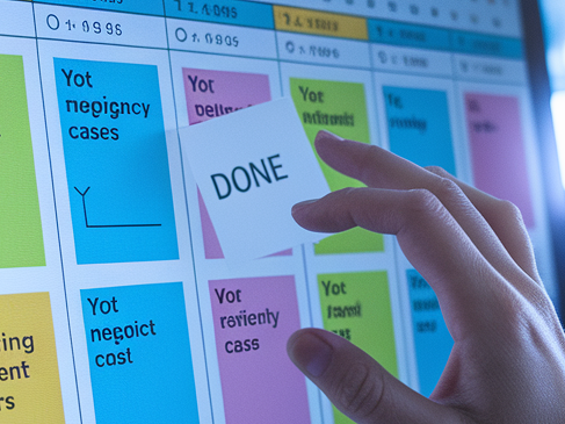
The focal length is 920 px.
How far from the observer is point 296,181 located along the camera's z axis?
429 millimetres

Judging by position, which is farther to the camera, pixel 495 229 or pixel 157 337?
pixel 495 229

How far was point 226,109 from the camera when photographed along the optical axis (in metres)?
0.46

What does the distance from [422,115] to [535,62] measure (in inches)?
4.9

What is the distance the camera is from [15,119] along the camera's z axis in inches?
15.4

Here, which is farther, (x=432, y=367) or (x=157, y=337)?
(x=432, y=367)

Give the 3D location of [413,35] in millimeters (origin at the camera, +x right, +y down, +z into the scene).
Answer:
(77, -102, 539)

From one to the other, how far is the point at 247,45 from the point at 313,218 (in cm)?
10

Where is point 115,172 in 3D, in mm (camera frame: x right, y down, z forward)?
(-72, -16, 412)

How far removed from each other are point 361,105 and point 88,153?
0.16 metres

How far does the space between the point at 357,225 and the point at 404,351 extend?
0.09m

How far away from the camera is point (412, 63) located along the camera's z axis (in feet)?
1.75

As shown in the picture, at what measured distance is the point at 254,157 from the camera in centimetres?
43

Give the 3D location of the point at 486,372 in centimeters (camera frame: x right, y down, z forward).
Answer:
(10, 8, 43)

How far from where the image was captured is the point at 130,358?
40cm

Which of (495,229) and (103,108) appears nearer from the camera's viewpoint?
(103,108)

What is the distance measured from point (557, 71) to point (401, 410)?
2334 millimetres

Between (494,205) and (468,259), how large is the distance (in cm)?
8

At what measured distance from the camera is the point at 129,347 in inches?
15.7

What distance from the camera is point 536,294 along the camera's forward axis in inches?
18.4

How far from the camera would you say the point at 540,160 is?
0.60 metres
